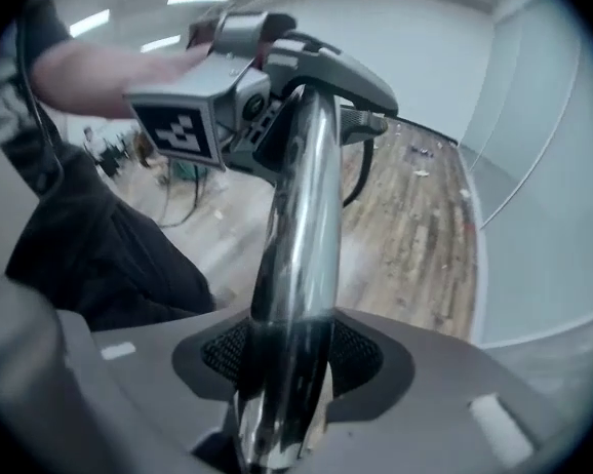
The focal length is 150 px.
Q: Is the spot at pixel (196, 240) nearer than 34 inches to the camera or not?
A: No.
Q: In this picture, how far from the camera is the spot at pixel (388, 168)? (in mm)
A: 1468
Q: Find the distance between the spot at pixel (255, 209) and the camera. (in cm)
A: 123.3
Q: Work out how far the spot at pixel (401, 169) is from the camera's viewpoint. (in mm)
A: 1457
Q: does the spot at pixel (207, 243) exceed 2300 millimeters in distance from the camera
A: No.
